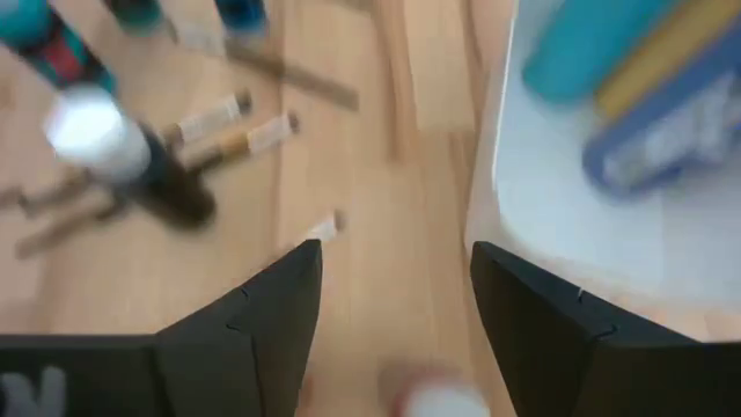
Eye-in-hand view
by how far is the teal bottle at (598, 28) above or below the gripper axis in the wrist cam image
[centimeters] Use a full sentence.
Answer: In end-effector coordinates, the vertical delta from the gripper's pointing axis to the teal bottle at (598, 28) is 7.7cm up.
how far the white cap at (96, 139) from gripper fingers
[centimeters] Reply in plain English.
Answer: Straight-line range from the fingertips to the white cap at (96, 139): 12.4cm.
remaining end effector advance to the teal bottle at (598, 28), in centimeters? Use a full sentence.
Answer: The forward offset of the teal bottle at (598, 28) from the gripper's fingertips along the tool axis is 13.0cm.
lateral delta fingertips to the teal bottle at (598, 28)
[centimeters] Use a full sentence.
Answer: The left/right gap between the gripper fingers and the teal bottle at (598, 28) measures 11.6cm to the right.
